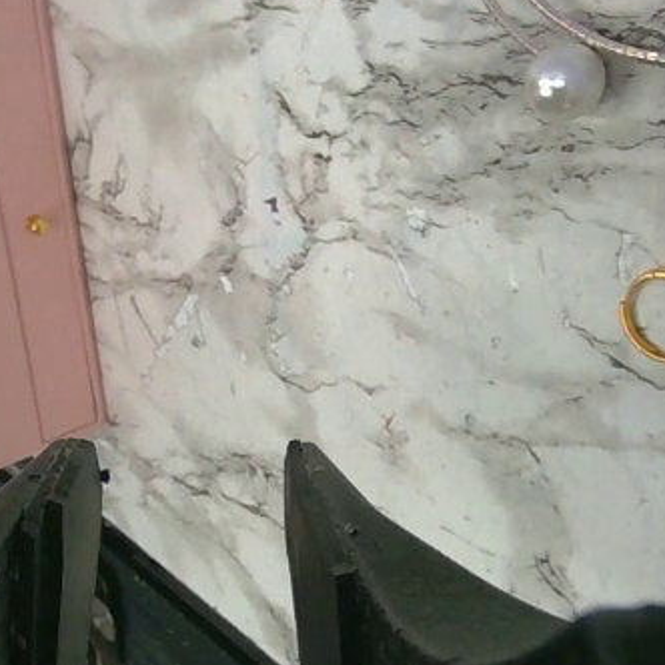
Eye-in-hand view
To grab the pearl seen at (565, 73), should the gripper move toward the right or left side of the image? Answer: right
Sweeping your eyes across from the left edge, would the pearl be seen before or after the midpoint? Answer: after
